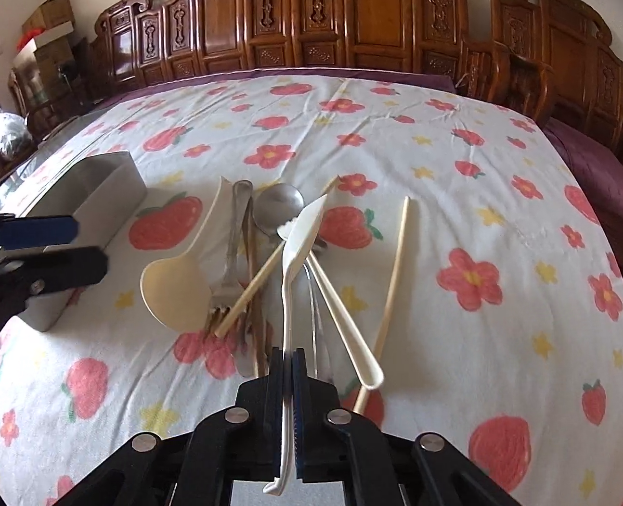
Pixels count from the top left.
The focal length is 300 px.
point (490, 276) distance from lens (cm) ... 20
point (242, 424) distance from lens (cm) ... 7
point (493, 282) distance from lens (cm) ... 20
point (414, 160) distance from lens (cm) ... 31
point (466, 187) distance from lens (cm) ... 28
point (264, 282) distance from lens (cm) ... 19
